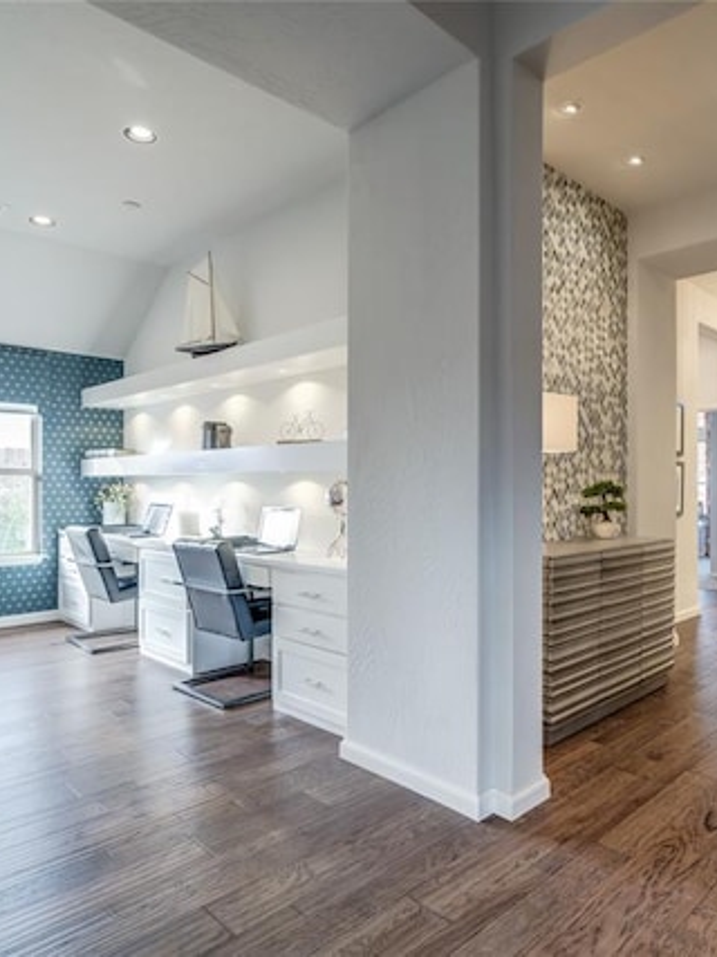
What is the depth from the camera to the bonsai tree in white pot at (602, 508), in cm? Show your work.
Edges: (602, 479), (602, 539)
True span across the view ≈ 35.6 cm
Span in pixels = 539 - 479 = 60 px
Focal length ≈ 710 px
Distance from the camera = focal length · true span / span in pixels = 710 · 35.6 / 60 = 421.3 cm
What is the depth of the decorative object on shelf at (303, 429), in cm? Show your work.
Edges: (279, 432), (324, 429)
True span across the view ≈ 30.9 cm
Span in pixels = √((324 - 279)² + (432 - 429)²) = 45 px
Distance from the camera = focal length · true span / span in pixels = 710 · 30.9 / 45 = 487.5 cm
